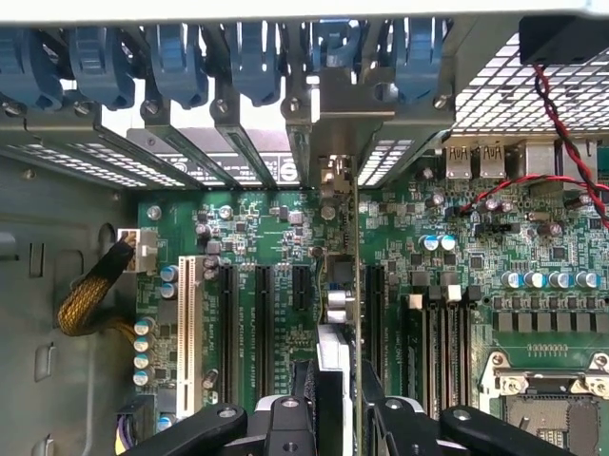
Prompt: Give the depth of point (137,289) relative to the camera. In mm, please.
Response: 214 mm

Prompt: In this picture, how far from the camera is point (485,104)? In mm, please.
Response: 142 mm

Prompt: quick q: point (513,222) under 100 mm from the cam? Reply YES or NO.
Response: NO

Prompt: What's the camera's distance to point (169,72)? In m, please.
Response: 0.093 m

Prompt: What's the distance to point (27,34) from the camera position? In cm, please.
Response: 9.2 cm

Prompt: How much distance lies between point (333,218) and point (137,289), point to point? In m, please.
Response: 0.120 m

